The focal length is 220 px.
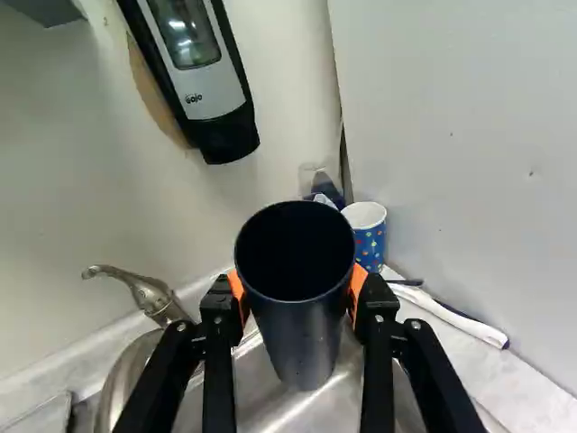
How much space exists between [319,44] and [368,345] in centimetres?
46.0

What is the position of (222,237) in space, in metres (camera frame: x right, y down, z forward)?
(-0.157, 0.026, 0.446)

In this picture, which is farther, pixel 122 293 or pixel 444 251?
pixel 122 293

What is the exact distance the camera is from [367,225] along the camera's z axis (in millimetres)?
391

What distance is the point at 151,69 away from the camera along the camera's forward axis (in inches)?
9.48

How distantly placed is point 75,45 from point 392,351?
0.454 metres

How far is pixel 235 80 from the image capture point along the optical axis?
0.268m

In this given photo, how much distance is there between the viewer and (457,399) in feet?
0.273

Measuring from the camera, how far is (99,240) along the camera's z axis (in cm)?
34.7

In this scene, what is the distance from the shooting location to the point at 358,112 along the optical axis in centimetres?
35.6

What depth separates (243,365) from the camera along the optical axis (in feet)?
1.313

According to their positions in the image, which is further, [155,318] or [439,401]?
[155,318]

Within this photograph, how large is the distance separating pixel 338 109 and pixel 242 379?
1.862 feet

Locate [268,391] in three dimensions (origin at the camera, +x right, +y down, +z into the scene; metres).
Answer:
(-0.061, 0.344, 0.443)

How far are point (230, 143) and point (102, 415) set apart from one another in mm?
303

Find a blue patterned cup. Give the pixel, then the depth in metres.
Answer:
(370,244), 0.394 metres

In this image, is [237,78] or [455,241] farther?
[455,241]

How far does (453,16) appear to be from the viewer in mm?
193
